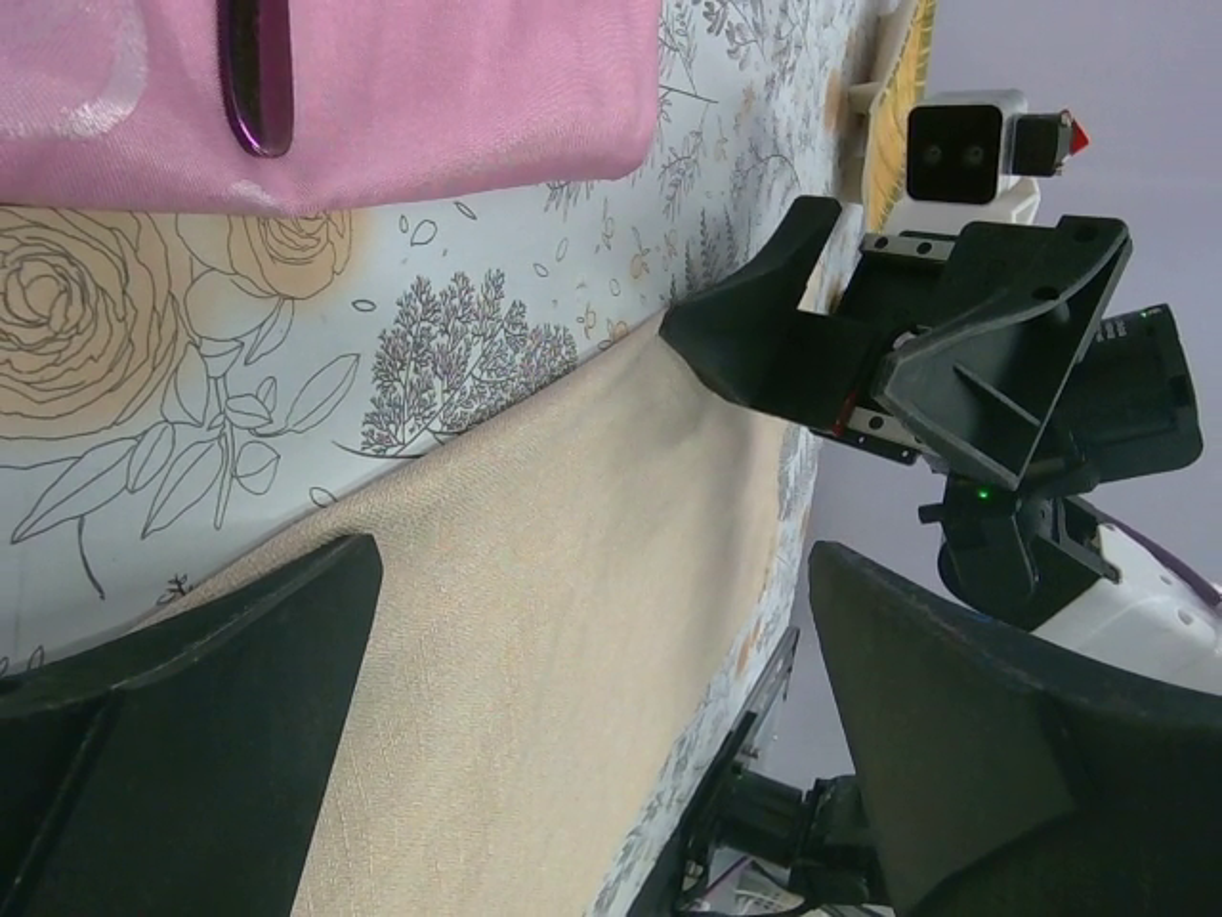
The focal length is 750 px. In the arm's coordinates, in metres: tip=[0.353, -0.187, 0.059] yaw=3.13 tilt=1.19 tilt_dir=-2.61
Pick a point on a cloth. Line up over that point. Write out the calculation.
Cloth: pixel (426, 100)
Where the gripper would land: (413, 515)
Error right in the image ≈ 0.000 m
Error up in the image ≈ 0.083 m
Image right, in the arm's axes = (cos(yaw), sin(yaw)) = (cos(3.13), sin(3.13)) = (-1.000, 0.012)
Image up, in the arm's axes = (-sin(yaw), cos(yaw)) = (-0.012, -1.000)
Move = error right × image right + error up × image up = 0.000 × (-1.000, 0.012) + 0.083 × (-0.012, -1.000) = (-0.001, -0.083) m
Goal = tip + move = (0.353, -0.187) + (-0.001, -0.083) = (0.352, -0.270) m
Length of the move = √((-0.001)² + (-0.083)²) = 0.083 m
Lined up already (within 0.02 m)? 0.083 ≥ 0.02, so no
